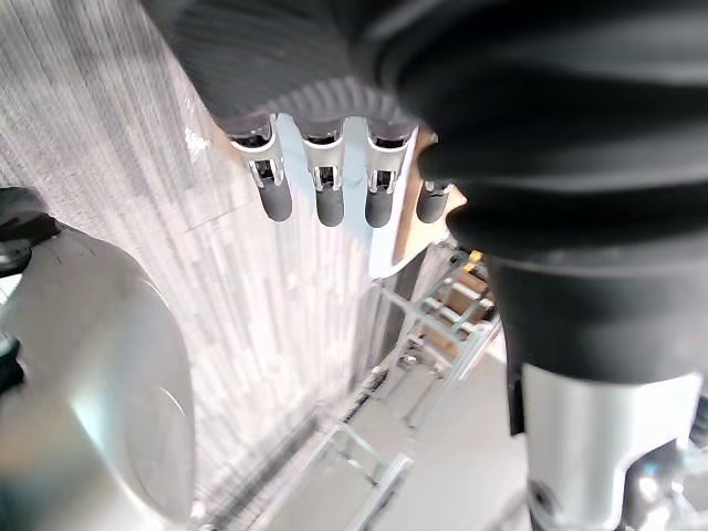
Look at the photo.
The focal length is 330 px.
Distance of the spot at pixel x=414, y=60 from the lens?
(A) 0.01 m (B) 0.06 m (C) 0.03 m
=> B
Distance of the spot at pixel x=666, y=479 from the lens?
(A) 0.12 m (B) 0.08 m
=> B
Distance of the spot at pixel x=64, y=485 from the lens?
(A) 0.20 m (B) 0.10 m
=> A
